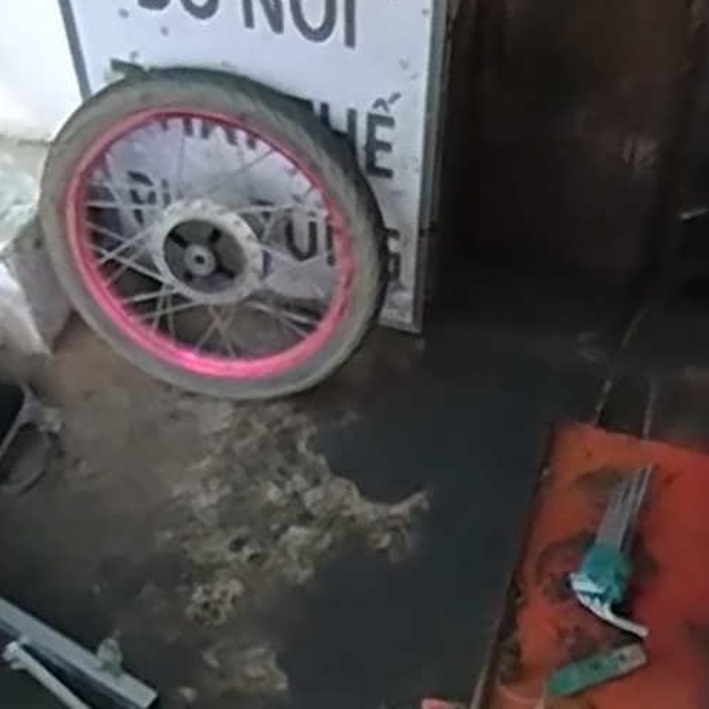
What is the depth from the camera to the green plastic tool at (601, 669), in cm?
112.1
